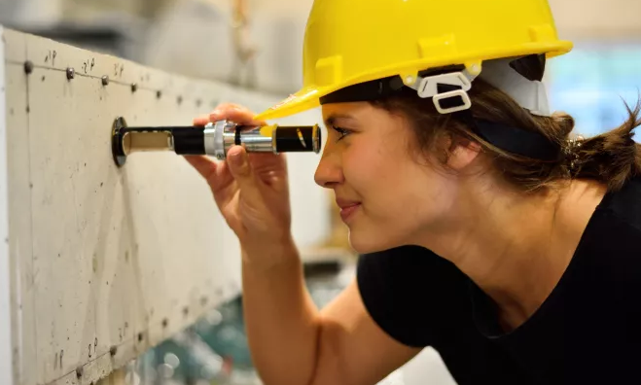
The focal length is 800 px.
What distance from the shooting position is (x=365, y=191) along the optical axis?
3.36 ft

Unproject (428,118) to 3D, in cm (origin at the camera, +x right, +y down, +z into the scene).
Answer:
(14, -9, 102)

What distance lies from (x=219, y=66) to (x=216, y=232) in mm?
1108

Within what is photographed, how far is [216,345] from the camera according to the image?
7.98 feet

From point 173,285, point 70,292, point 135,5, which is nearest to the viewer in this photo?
point 70,292

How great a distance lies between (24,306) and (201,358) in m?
1.63

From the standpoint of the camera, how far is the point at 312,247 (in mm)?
2985

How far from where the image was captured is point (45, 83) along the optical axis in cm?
76

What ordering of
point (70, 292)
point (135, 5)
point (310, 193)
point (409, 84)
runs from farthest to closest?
point (135, 5) → point (310, 193) → point (409, 84) → point (70, 292)

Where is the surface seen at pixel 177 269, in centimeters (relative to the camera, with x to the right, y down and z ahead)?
(-22, 12, 122)

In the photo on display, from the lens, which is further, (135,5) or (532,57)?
(135,5)

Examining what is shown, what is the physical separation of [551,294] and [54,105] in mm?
643

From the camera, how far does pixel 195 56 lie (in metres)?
2.48

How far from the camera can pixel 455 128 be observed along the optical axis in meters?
1.02

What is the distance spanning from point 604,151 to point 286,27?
1650mm

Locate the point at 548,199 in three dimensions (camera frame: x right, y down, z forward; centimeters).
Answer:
(30, 1, 107)

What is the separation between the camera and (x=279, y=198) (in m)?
1.25

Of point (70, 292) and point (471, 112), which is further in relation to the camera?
point (471, 112)

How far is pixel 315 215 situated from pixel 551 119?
4.66 feet

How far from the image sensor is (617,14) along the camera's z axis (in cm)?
503

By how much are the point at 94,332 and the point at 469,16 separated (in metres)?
0.59

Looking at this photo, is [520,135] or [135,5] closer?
[520,135]

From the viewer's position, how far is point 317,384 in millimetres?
1399
